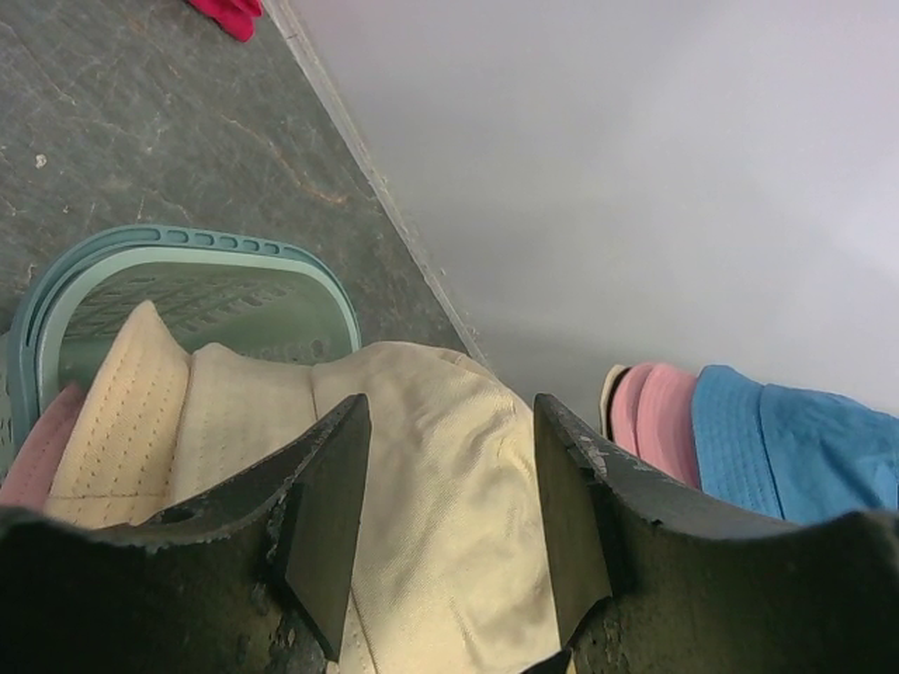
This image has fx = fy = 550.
In image coordinates where x increases rightward, what sign, negative or positive, does the horizontal displacement from the blue hat at (806, 457) to the beige hat at (451, 596) have?
A: positive B: negative
-> B
If the image were flipped horizontally, which would be further left, the brim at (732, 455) or the beige hat at (451, 596)?
A: the brim B: the beige hat
-> A
Does `assert z(the brim) <= z(the beige hat at (451, 596))` pass, with z the distance along the camera's optical axis?
A: yes B: no
-> B
From the camera's view, which way, right or left, would the gripper need to slide to meet the brim?
A: right B: left
-> A
Shifting the blue hat at (806, 457) which way, left or right in the camera view, would widen the horizontal gap between it and the pink hat at (666, 443)?
A: right B: left
-> A
Considering only the brim and the beige hat at (451, 596), is the brim in the foreground or the background?
A: the background B: the foreground
-> A
